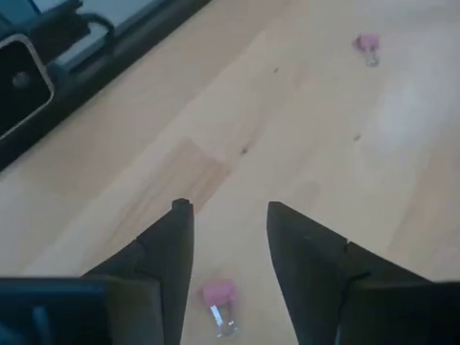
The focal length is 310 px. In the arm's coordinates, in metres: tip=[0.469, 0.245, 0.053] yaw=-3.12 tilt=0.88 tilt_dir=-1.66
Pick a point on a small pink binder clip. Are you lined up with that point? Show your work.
Small pink binder clip: pixel (366, 43)
Spot straight below the gripper: (211, 260)
Offset right in the image ~ 0.120 m
Offset up in the image ~ 0.163 m
Image right, in the arm's axes = (cos(yaw), sin(yaw)) = (cos(-3.12), sin(-3.12)) = (-1.000, -0.022)
Image up, in the arm's axes = (-sin(yaw), cos(yaw)) = (0.022, -1.000)
Move = offset right * image right + offset up * image up = 0.120 * (-1.000, -0.022) + 0.163 * (0.022, -1.000) = (-0.116, -0.166) m
Target = tip + move = (0.469, 0.245) + (-0.116, -0.166) = (0.353, 0.079) m
Distance to move = sqrt((-0.116)**2 + (-0.166)**2) = 0.203 m
Lined up (within 0.02 m)? 0.203 >= 0.02, so no
